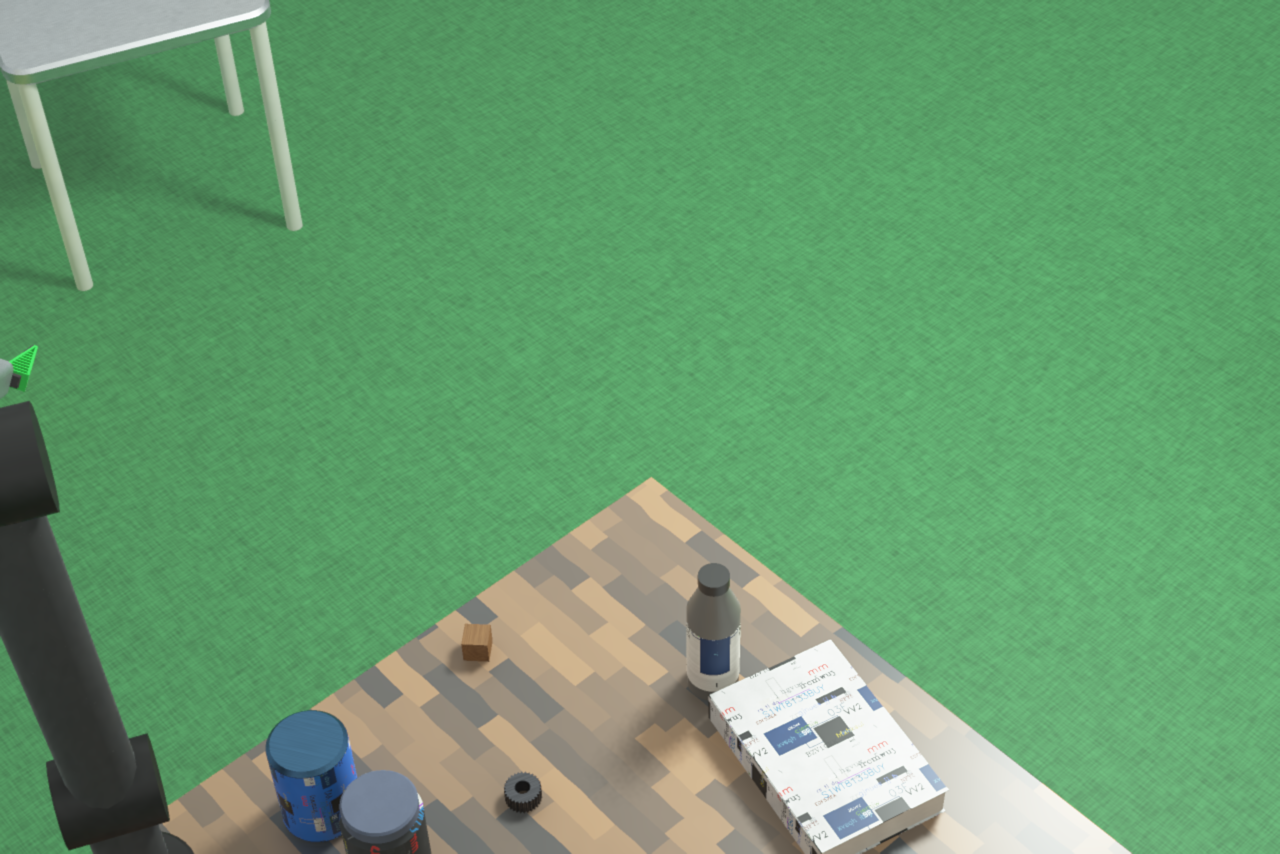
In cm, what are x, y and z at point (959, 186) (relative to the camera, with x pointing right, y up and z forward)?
(58.0, 43.6, 360.0)

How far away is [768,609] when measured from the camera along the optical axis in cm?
200.8

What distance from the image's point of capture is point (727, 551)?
206.4 cm

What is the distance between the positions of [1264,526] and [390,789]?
5.689 feet

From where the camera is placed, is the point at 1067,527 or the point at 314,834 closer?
the point at 314,834

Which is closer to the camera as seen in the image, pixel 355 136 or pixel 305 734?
pixel 305 734

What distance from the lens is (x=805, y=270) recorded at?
344.6 centimetres

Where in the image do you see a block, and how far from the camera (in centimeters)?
(477, 642), 195.3 centimeters

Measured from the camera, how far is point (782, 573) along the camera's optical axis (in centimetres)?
296.2

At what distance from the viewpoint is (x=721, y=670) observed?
6.223 ft

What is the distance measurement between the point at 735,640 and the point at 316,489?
1.365 m

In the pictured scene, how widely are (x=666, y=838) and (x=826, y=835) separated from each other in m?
0.149

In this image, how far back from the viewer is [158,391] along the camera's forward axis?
326.5cm

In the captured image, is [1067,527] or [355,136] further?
[355,136]

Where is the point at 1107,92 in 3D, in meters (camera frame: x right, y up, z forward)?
(0.893, 0.639, 3.793)

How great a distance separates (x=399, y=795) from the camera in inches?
68.11

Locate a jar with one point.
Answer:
[383, 816]

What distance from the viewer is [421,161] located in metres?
3.685

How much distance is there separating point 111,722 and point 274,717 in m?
1.248
